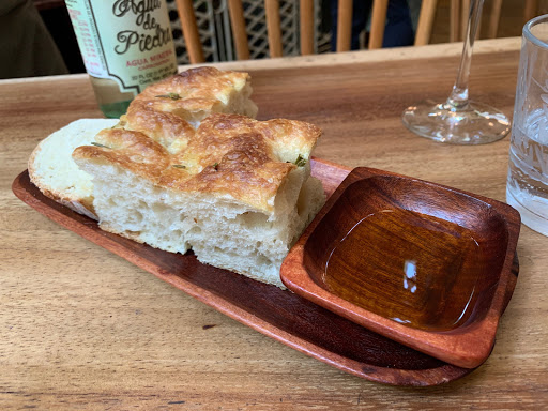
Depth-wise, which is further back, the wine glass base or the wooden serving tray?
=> The wine glass base
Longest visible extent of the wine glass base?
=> Approx. 7.8 cm
